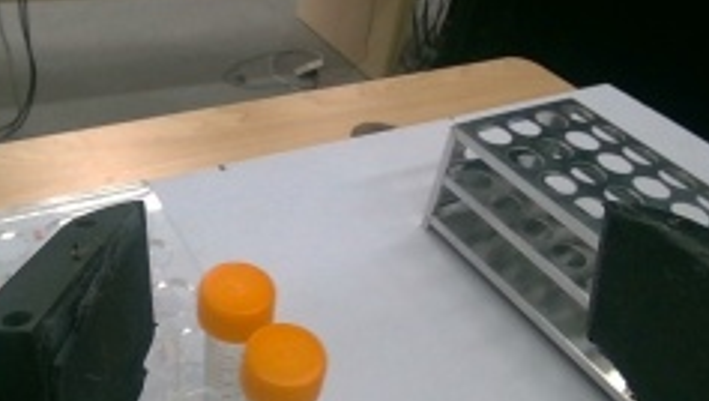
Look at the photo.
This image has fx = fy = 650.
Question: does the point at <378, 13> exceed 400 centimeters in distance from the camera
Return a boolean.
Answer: false

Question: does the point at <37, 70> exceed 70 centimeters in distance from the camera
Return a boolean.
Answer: true

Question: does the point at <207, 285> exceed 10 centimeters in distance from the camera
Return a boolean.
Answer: true

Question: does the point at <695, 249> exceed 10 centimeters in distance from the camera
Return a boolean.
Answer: false

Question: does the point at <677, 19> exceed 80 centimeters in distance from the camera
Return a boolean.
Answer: true

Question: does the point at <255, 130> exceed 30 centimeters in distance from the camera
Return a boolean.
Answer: true

